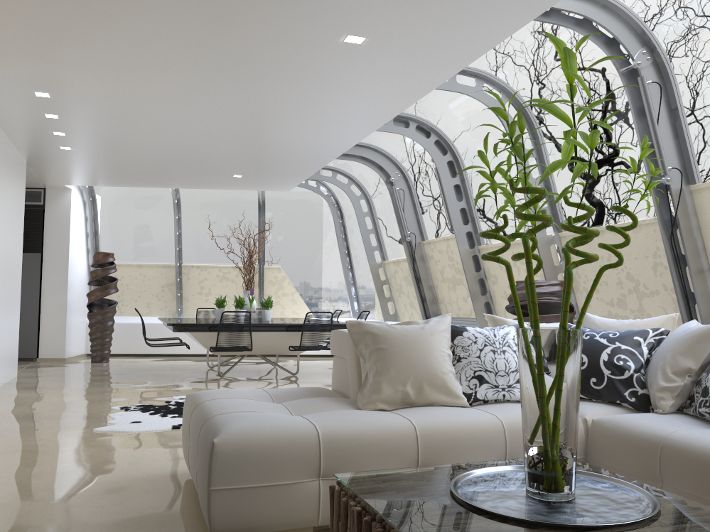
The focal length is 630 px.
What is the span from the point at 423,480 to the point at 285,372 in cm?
727

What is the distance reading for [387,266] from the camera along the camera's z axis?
1043cm

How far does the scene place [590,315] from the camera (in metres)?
4.07

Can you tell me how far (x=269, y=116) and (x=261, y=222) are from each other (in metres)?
5.35

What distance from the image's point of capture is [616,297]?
570 cm

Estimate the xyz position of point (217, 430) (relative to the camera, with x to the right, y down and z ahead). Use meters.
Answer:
(-0.58, 0.70, 2.68)

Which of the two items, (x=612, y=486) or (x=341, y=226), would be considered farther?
(x=341, y=226)

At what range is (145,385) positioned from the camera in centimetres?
763

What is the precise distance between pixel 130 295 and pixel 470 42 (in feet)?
30.4

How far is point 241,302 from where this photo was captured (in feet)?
29.0

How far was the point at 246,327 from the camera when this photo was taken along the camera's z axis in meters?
7.76

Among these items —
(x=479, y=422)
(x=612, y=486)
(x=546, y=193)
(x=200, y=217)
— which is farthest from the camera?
(x=200, y=217)

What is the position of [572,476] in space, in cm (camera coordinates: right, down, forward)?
(66, 64, 191)

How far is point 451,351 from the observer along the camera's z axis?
3.53 m

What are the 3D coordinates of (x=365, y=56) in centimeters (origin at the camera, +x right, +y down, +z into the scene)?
(8, -160, 482)

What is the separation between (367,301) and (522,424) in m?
10.0

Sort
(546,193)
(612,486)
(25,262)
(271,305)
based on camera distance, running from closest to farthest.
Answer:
(546,193)
(612,486)
(271,305)
(25,262)

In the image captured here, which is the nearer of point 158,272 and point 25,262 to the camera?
point 25,262

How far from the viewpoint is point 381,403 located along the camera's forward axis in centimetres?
323

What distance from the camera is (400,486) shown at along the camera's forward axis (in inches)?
80.2

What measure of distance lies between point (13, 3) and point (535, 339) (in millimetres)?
3945

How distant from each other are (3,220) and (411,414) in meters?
6.13

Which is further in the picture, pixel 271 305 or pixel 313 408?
pixel 271 305
